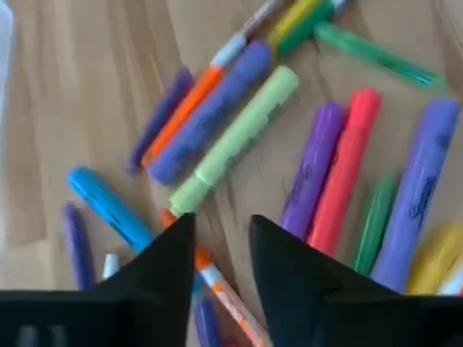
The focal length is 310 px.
<question>Along the hand's up/down axis, how far is the yellow highlighter near (443, 252) from the gripper's pointing line (mm)?</question>
<answer>45 mm down</answer>
<question>Along the hand's up/down axis, how far is the red marker near (366, 102) from the gripper's pointing line (mm)?</question>
<answer>32 mm up</answer>
<question>For alignment with the yellow highlighter near (443, 252), is a left correction of the hand required?</question>
<answer>nope</answer>
<question>Looking down from my wrist, is the red marker near (366, 102) off to my left?</question>
<answer>nope</answer>
